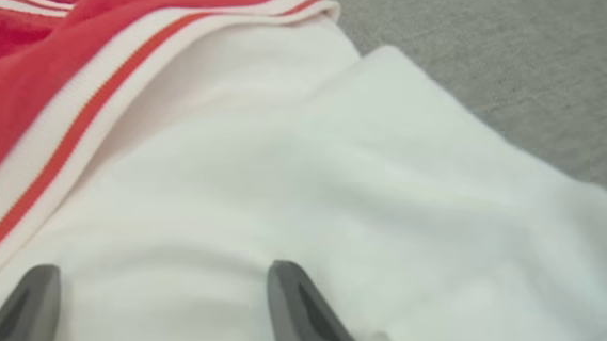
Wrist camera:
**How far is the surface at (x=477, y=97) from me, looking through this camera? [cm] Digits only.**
14.5

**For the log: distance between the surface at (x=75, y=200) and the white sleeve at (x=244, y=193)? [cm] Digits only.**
4.1

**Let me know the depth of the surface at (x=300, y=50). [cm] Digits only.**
15.7

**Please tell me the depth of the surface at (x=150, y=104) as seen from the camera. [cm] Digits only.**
13.7

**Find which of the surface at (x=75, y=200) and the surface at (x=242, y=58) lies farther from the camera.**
surface at (x=242, y=58)

